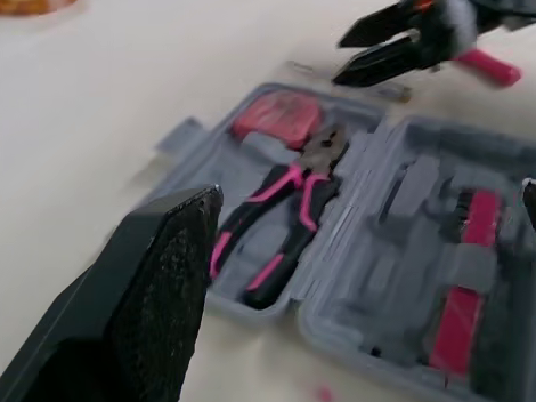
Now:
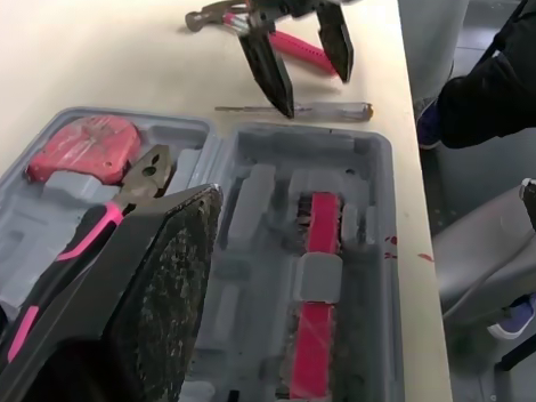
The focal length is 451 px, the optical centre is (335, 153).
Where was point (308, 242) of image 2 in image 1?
[464, 234]
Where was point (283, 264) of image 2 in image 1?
[438, 248]
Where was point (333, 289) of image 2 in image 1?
[484, 282]
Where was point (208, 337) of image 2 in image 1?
[360, 295]
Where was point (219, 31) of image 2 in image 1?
hidden
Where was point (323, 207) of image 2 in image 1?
[483, 205]
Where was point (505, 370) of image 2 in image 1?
out of view
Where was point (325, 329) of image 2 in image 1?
[472, 315]
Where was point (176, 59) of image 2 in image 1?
hidden
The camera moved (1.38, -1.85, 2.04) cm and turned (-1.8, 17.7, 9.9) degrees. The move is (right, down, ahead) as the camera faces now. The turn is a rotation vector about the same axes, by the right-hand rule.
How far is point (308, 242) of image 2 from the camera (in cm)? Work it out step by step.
Same point in image 1: (464, 234)
Lens distortion: small
With the camera's turn undone = (464, 234) rotated by (1.8, -17.7, -9.9) degrees = (332, 206)
Shift in y = 206 - 242 = -36 px
Pixels from centre = 206 - 153 = 53 px
Depth = (focal length × move down - pixels from centre × move ahead) / shift = (451 × (-1.85) - 53 × 2.04) / (-36) = (-834.35 - 108.12) / (-36) = -942.47 / (-36) = 26.2 cm
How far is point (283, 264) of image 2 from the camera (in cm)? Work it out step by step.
Same point in image 1: (438, 248)
Lens distortion: small
With the camera's turn undone = (438, 248) rotated by (1.8, -17.7, -9.9) degrees = (310, 224)
Shift in y = 224 - 264 = -40 px
Pixels from centre = 224 - 153 = 71 px
Depth = (focal length × move down - pixels from centre × move ahead) / shift = (451 × (-1.85) - 71 × 2.04) / (-40) = (-834.35 - 144.84) / (-40) = -979.19 / (-40) = 24.5 cm
